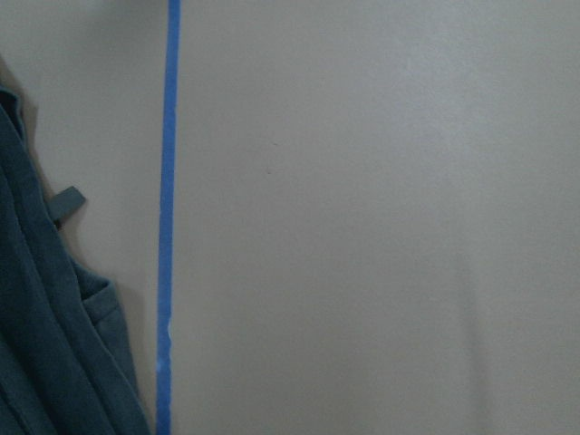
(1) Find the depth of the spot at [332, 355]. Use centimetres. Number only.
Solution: 25.6
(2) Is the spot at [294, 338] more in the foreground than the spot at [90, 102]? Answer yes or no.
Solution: Yes
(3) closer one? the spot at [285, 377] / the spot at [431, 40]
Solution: spot at [285, 377]
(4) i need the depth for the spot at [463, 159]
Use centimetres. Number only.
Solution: 27.5
